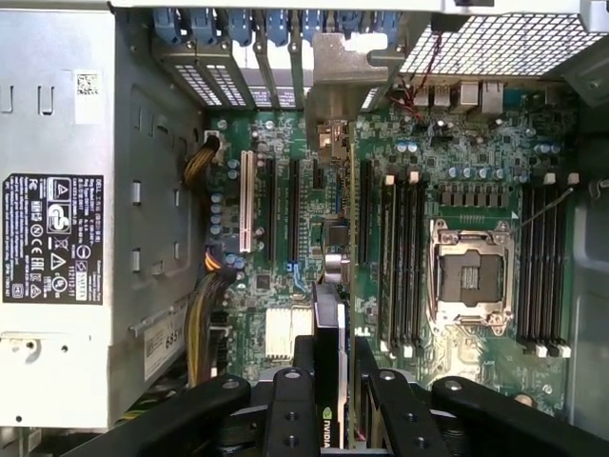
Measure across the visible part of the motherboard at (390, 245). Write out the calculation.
True size ~ 32.0 cm
Edge pixels: (206, 238), (570, 252)
Size in the image = sqrt((570 - 206)**2 + (252 - 238)**2) = 364 px
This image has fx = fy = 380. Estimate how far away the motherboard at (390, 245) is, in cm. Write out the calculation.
Distance from the camera = focal length * true size / size in the image = 380 * 32.0 / 364 = 33.4 cm
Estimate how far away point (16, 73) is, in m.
0.181
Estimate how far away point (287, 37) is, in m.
0.210
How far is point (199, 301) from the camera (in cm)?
24.9
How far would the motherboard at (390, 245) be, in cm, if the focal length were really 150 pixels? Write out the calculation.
Distance from the camera = focal length * true size / size in the image = 150 * 32.0 / 364 = 13.2 cm
